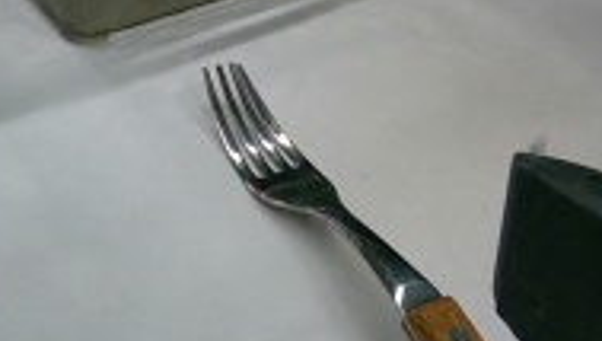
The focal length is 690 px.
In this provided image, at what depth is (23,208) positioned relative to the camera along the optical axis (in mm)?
186

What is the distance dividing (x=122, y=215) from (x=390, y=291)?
2.97 inches

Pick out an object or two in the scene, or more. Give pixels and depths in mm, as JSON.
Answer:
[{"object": "fork", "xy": [307, 183], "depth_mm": 209}]

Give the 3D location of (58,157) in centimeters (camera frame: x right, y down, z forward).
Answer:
(-7.3, -0.4, 20.2)

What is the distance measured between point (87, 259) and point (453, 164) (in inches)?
5.05

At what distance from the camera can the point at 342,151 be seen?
236mm

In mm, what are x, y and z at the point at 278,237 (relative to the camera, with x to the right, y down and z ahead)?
(-7, 19, 202)

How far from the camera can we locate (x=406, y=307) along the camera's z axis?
17.5 centimetres

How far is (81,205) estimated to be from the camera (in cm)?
19.2

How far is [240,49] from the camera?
0.26 meters

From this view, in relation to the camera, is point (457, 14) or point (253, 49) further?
point (457, 14)

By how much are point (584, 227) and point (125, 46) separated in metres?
0.20

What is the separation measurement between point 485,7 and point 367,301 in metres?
0.18

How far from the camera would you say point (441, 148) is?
0.25 m

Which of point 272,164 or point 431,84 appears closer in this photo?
point 272,164

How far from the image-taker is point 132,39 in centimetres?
25.1

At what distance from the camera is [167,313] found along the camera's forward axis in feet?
0.57

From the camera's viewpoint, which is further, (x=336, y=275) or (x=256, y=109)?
(x=256, y=109)
